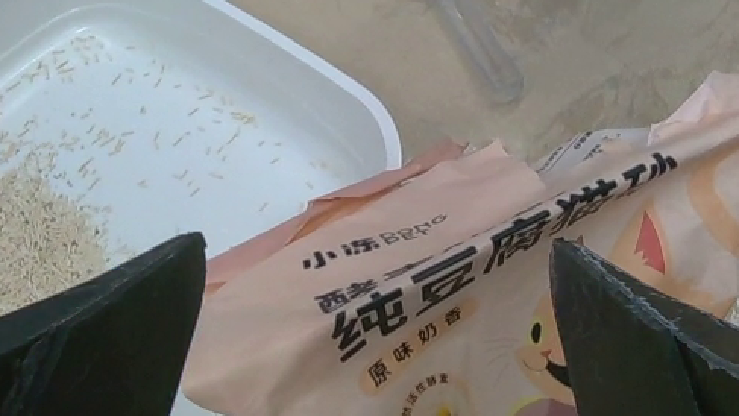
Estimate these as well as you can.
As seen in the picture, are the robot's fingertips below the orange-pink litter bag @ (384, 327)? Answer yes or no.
No.
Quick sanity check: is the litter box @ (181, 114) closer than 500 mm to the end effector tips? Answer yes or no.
Yes.
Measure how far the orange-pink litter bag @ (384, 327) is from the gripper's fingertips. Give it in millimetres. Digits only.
71
